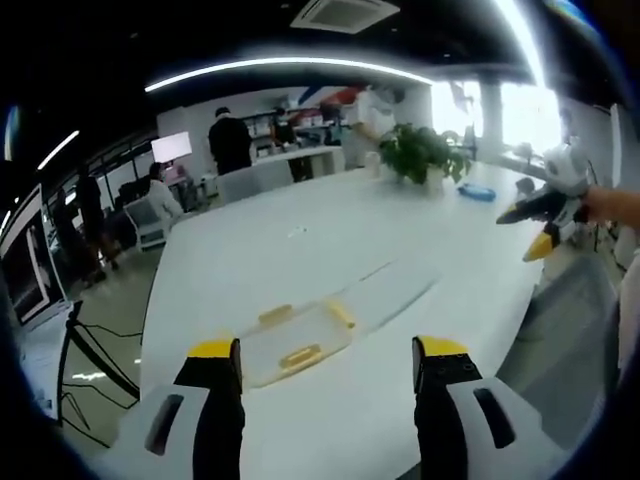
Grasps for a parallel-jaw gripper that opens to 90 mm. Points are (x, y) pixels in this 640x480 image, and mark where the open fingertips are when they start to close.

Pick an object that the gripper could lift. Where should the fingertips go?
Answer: [[295, 349], [314, 374]]

